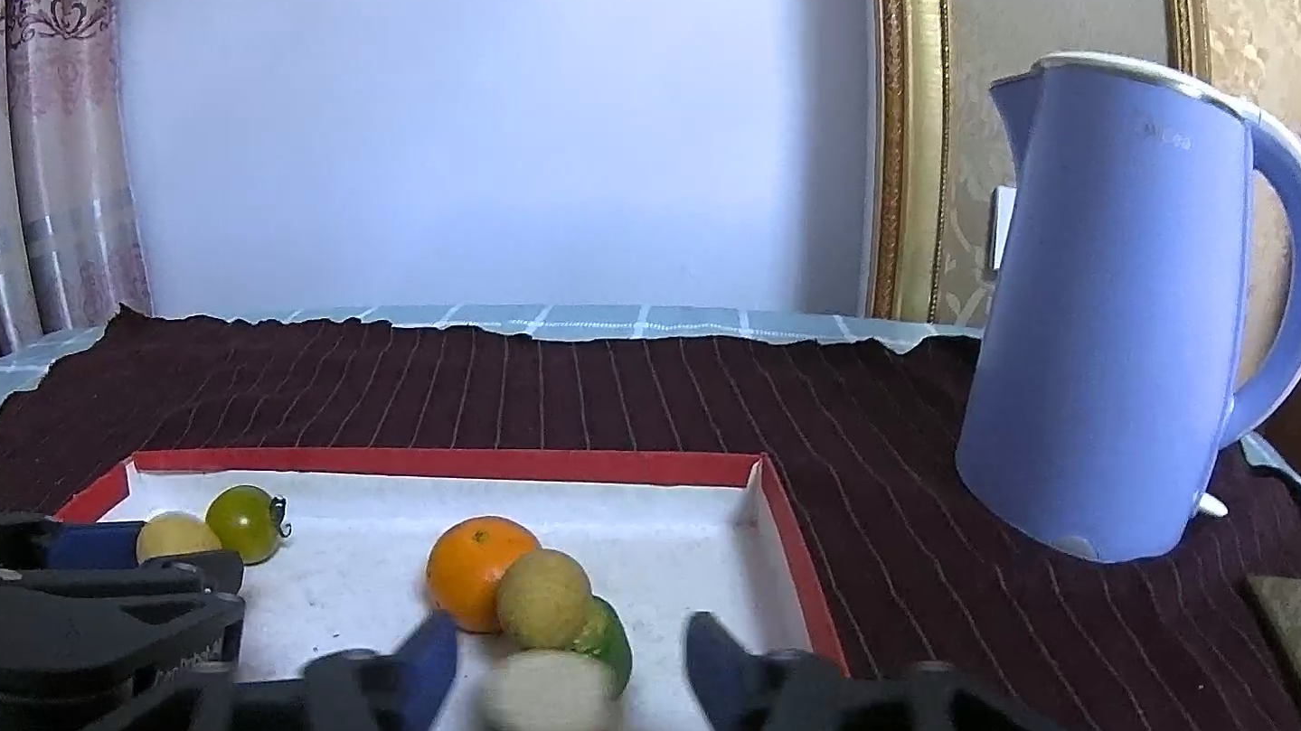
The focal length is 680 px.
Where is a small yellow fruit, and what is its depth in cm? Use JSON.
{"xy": [546, 594], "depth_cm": 18.2}
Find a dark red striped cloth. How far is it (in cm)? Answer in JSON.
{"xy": [194, 389], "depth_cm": 46.9}
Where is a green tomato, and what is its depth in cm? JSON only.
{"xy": [244, 516], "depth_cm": 26.1}
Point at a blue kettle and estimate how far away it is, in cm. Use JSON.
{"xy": [1103, 406], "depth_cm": 22.9}
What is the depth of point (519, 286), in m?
0.885
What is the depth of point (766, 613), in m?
0.234
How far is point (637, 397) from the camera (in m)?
0.419
